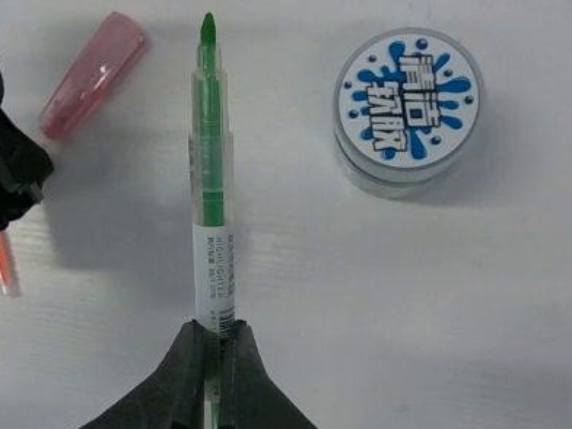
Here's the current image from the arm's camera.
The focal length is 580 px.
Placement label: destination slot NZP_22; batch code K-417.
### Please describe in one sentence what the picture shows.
The picture shows a black gripper holding a green highlighter above a white surface, on which lie a round container with a blue-and-white lid and a translucent pink object.

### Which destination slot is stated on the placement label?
The stated destination slot is NZP_22.

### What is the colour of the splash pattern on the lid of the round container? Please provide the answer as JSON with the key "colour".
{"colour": "blue"}

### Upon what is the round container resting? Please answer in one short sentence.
The round container is resting on a white surface.

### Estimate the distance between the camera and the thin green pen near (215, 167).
5 in or so.

